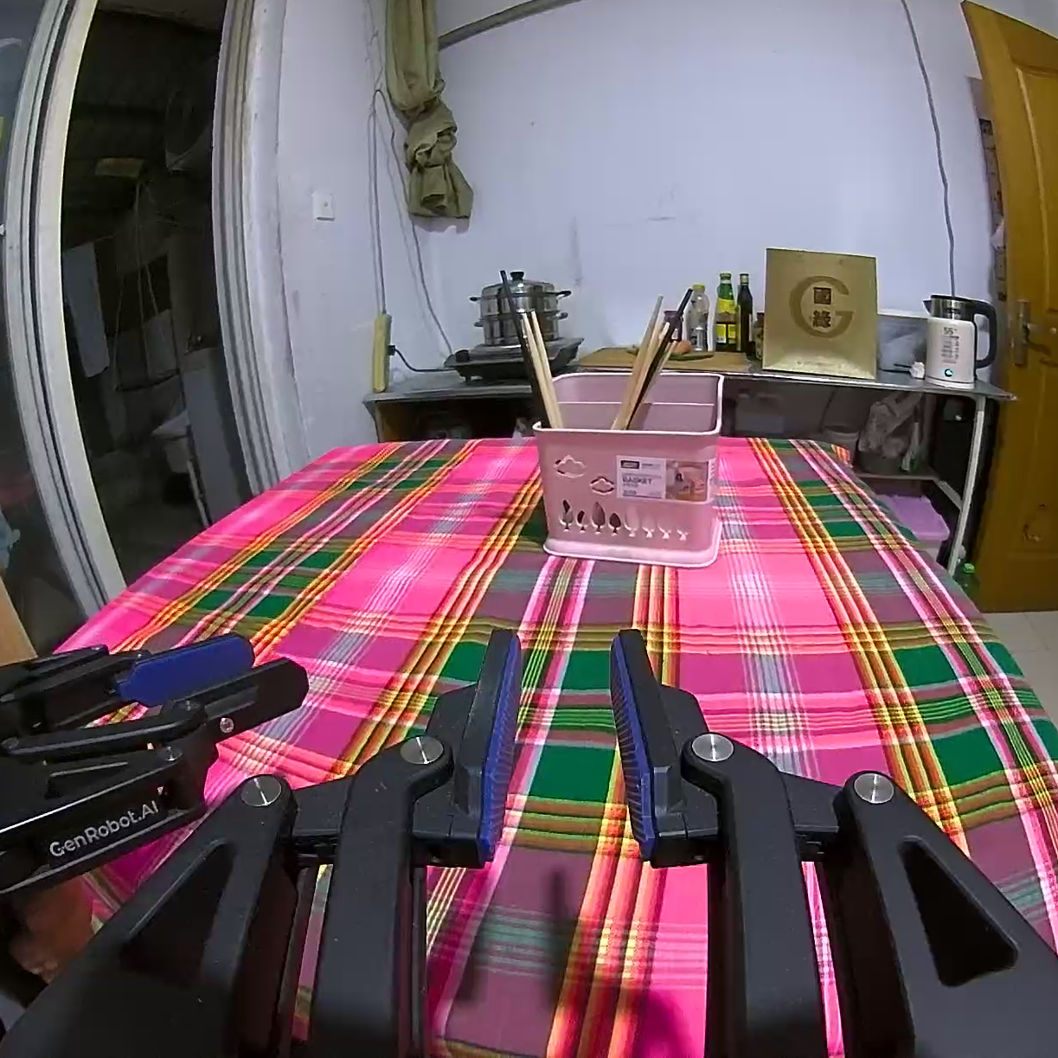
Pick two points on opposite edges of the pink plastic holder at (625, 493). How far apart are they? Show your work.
Real size: about 13.8 cm
Edge pixels: (541, 467), (716, 470)
Apparent size = sqrt((716 - 541)^2 + (470 - 467)^2) = 175 px
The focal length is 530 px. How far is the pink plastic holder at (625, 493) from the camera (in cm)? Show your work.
Depth = focal length * real size / apparent size = 530 * 13.8 / 175 = 41.8 cm
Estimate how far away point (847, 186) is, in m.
1.28
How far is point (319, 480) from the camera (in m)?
0.69
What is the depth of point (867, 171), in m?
1.24
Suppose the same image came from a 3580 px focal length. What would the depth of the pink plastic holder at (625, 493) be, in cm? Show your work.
Depth = focal length * real size / apparent size = 3580 * 13.8 / 175 = 282.3 cm
